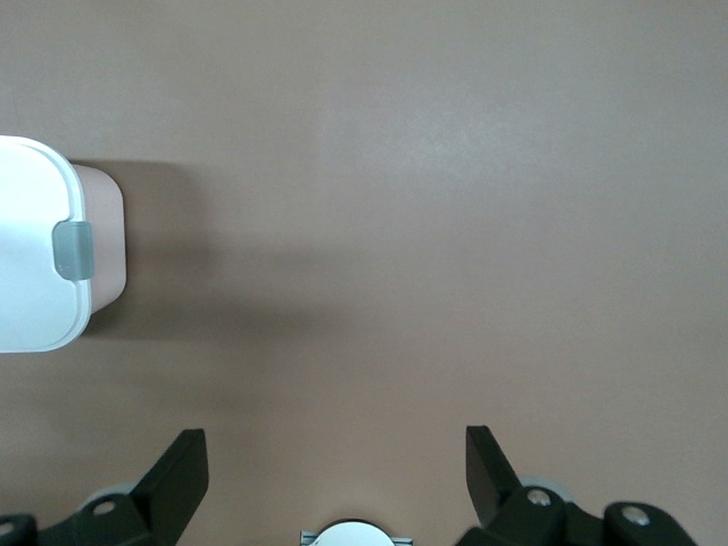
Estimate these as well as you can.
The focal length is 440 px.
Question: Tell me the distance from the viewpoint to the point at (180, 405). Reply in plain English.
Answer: Seen from the camera, the point at (180, 405) lies at a depth of 27.0 in.

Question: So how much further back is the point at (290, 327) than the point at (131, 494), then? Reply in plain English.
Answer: The additional distance from the camera to the point at (290, 327), beyond the point at (131, 494), is 21.3 in.

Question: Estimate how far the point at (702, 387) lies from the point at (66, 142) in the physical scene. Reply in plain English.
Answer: The real-world distance between the point at (66, 142) and the point at (702, 387) is approximately 39.2 in.

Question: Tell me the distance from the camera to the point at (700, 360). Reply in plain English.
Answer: The point at (700, 360) appears at a camera distance of 25.8 in.

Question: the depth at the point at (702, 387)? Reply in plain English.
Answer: Relative to the camera, the point at (702, 387) sits at a depth of 26.1 in.

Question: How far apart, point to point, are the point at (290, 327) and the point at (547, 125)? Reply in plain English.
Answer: The point at (290, 327) and the point at (547, 125) are 18.1 in apart.

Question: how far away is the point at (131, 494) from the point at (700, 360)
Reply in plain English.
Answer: The estimated distance from the point at (131, 494) to the point at (700, 360) is 30.8 in.

